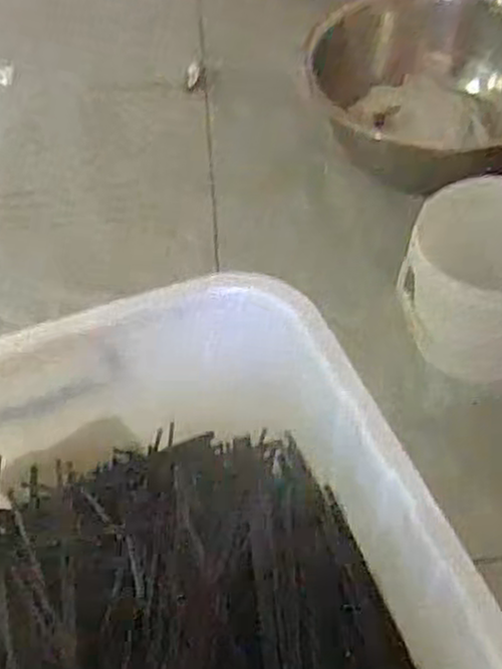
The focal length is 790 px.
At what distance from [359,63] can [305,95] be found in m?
0.120

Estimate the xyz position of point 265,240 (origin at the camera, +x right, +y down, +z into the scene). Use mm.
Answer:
(27, -174, 1496)

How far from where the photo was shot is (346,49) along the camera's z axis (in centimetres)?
153.7

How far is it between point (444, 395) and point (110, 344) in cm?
55.1

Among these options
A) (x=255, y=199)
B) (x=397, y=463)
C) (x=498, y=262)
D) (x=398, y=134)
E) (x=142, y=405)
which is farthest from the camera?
(x=255, y=199)

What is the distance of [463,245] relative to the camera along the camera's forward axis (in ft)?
3.454

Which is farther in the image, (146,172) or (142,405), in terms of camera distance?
(146,172)

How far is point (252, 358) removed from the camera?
0.714 meters

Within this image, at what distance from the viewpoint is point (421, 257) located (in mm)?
1105

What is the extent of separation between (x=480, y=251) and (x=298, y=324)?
43.5 cm

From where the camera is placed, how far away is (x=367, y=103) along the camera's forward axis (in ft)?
4.660

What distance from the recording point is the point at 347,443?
0.691 m

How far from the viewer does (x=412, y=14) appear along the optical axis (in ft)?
4.884

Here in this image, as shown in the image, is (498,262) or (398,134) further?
(398,134)

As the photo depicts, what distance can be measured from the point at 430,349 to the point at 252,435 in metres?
0.362

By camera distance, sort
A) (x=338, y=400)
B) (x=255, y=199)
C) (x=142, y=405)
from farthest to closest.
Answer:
(x=255, y=199) → (x=142, y=405) → (x=338, y=400)

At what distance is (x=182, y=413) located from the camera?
79.6cm

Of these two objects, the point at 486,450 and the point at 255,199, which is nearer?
the point at 486,450

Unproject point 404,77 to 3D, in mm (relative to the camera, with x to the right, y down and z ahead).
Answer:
(283, -472, 1502)

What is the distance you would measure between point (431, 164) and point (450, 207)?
0.894 feet

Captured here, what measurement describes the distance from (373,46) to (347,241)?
1.269ft

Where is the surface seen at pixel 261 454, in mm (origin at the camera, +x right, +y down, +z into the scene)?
(11, 127, 825)

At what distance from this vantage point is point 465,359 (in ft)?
3.523
